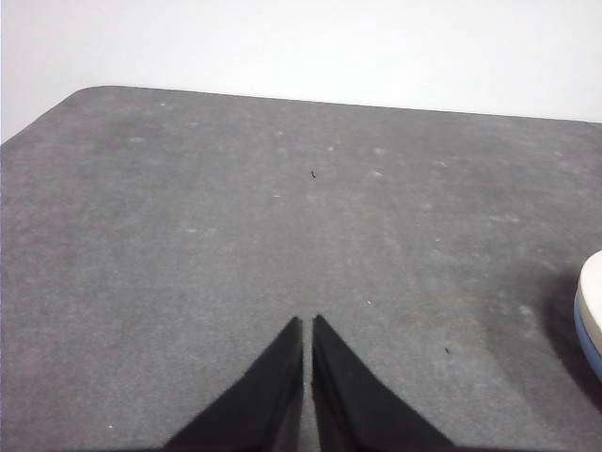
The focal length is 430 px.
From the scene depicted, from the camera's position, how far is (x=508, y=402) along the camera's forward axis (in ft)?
0.815

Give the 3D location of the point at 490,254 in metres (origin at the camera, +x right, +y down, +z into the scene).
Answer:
(0.160, 0.025, 0.377)

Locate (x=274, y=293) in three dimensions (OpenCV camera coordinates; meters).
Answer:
(-0.024, 0.048, 0.308)

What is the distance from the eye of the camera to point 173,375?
0.243 metres

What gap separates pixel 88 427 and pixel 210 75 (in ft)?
1.858

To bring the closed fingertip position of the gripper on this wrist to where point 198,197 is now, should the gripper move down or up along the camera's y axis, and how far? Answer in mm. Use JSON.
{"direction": "up", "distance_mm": 58}

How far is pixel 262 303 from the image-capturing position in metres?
0.298

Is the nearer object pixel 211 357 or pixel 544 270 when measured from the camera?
pixel 211 357

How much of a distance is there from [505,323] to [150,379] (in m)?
0.237

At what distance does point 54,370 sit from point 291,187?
0.271 meters

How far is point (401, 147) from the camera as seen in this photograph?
57.3 centimetres

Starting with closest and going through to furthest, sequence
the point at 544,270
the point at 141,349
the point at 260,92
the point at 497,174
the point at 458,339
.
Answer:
1. the point at 141,349
2. the point at 458,339
3. the point at 544,270
4. the point at 497,174
5. the point at 260,92

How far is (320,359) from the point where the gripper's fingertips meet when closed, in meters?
0.026

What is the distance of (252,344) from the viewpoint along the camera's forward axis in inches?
10.51

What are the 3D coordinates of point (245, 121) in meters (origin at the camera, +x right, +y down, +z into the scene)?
(-0.089, -0.148, 0.601)

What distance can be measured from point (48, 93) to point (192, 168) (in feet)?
1.241

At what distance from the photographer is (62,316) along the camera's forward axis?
0.271 meters

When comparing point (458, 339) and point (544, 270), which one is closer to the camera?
point (458, 339)

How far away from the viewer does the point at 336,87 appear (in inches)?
26.94

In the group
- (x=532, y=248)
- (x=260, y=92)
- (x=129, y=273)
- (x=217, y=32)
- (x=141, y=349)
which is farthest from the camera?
(x=260, y=92)

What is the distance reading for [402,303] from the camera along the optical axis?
0.312m

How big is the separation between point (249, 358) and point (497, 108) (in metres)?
0.640

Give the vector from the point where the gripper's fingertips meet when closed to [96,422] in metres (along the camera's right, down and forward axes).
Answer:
(-0.107, 0.069, 0.092)

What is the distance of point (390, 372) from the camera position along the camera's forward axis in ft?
0.850

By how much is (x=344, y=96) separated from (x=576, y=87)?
38.0 cm

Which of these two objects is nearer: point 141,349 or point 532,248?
point 141,349

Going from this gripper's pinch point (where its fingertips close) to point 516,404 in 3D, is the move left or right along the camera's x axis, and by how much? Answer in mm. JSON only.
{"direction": "right", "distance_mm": 120}
